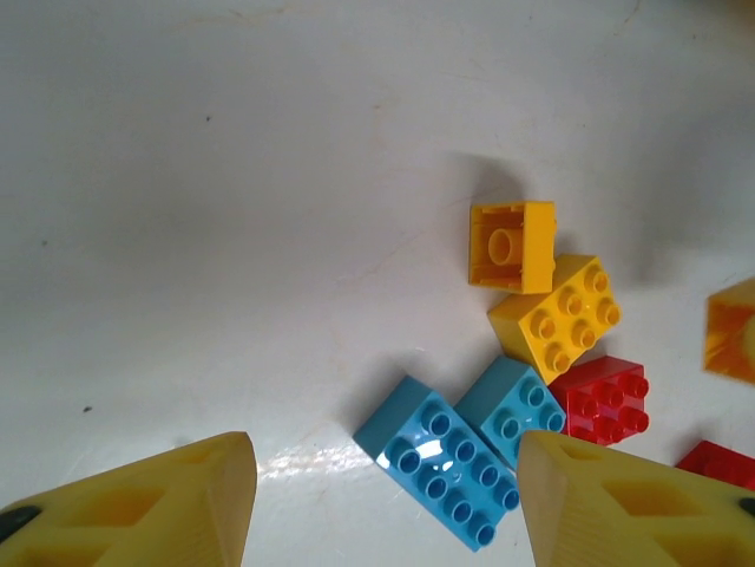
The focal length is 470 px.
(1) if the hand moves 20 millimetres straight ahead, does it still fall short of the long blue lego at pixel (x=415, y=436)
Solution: yes
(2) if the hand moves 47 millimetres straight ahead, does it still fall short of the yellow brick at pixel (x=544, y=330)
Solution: yes
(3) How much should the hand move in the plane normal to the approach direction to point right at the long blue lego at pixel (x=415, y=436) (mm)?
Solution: 11 millimetres to the right; 44 millimetres down
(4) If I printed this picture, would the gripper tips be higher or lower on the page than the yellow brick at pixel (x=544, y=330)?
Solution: lower
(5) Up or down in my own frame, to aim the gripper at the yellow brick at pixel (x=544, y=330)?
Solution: down
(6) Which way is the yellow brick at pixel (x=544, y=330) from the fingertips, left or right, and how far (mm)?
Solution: 62 millimetres to the right
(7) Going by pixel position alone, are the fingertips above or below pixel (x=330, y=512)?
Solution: above
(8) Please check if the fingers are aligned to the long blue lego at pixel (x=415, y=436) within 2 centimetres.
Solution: no
